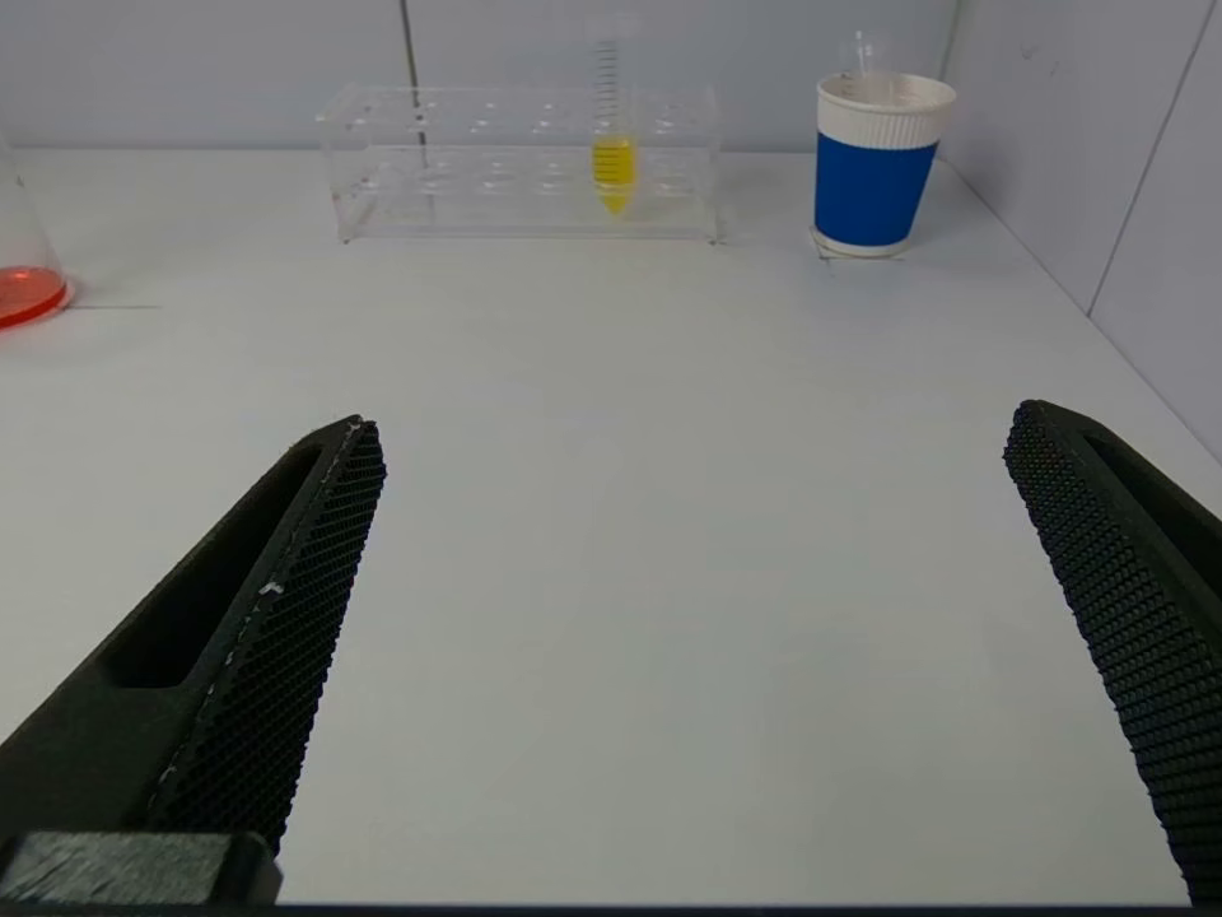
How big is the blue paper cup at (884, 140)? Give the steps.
Real size ≈ 11.0 cm
Edges: (881, 256), (887, 72)
Size in the image = √((887 - 881)² + (256 - 72)²) = 184 px
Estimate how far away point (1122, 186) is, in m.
0.416
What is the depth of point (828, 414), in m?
0.373
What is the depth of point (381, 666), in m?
0.262
